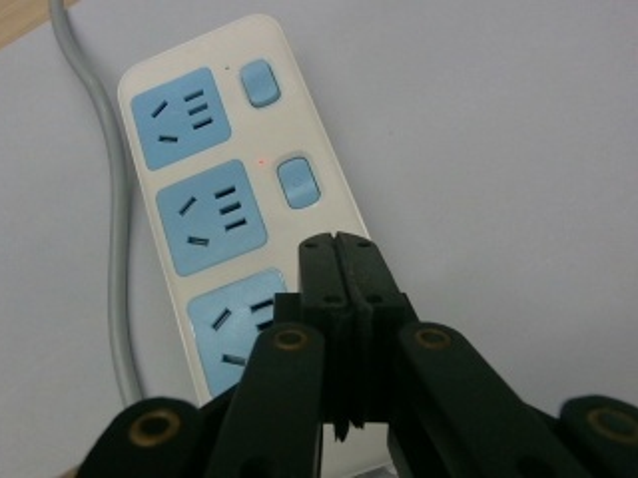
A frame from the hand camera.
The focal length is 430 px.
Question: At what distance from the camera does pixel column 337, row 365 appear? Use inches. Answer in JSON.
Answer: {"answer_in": 3.2}

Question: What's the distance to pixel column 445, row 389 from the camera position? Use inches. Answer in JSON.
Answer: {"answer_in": 2.4}

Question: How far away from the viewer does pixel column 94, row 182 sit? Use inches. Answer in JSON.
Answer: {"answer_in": 7.6}

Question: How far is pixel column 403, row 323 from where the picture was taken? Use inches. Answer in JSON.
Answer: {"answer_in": 3.2}

